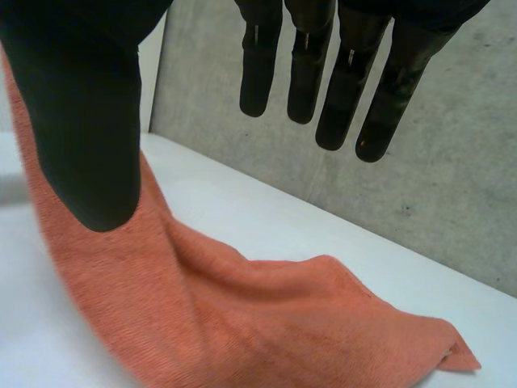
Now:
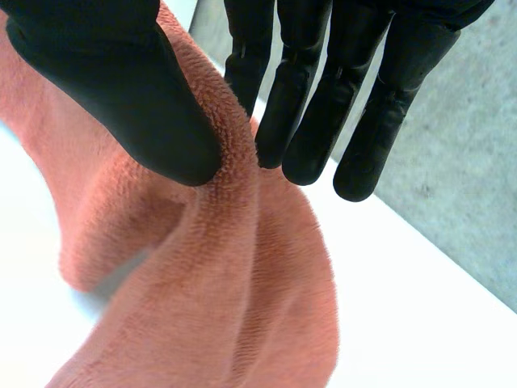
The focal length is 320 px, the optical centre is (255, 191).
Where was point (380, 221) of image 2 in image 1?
[375, 249]
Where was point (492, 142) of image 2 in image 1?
[448, 151]
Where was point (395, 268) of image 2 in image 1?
[405, 289]
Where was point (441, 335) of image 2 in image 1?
[475, 344]
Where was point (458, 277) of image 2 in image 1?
[466, 284]
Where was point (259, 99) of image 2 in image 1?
[229, 167]
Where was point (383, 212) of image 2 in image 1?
[375, 240]
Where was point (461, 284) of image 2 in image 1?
[472, 290]
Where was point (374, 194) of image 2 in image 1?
[360, 226]
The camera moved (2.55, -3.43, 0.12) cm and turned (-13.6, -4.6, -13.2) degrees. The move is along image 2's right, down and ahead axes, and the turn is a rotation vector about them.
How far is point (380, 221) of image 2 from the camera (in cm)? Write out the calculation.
Same point in image 1: (375, 249)
Lens distortion: small
Without the rotation = (375, 249) rotated by (13.6, 4.6, 13.2) degrees = (394, 203)
Parallax in y = 203 − 221 = -18 px
Pixels from centre = 203 − 191 = 12 px
Depth = (focal length × move down − pixels from centre × move ahead) ÷ parallax = (320 × (-3.43) − 12 × 0.12) ÷ (-18) = (-1097.6 − 1.44) ÷ (-18) = -1099.04 ÷ (-18) = 61.1 cm
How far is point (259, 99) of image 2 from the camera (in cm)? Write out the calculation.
Same point in image 1: (229, 167)
Lens distortion: small
Without the rotation = (229, 167) rotated by (13.6, 4.6, 13.2) degrees = (269, 86)
Parallax in y = 86 − 99 = -13 px
Pixels from centre = 86 − 191 = -105 px
Depth = (focal length × move down − pixels from centre × move ahead) ÷ parallax = (320 × (-3.43) − (-105) × 0.12) ÷ (-13) = (-1097.6 − (-12.6)) ÷ (-13) = -1085 ÷ (-13) = 83.5 cm
